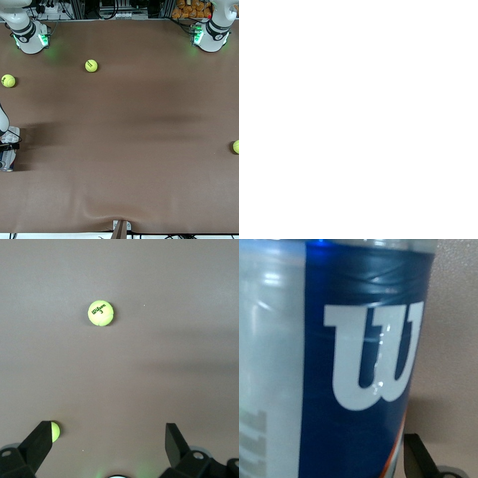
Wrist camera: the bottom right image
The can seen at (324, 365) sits 3.6 in from the gripper's fingertips.
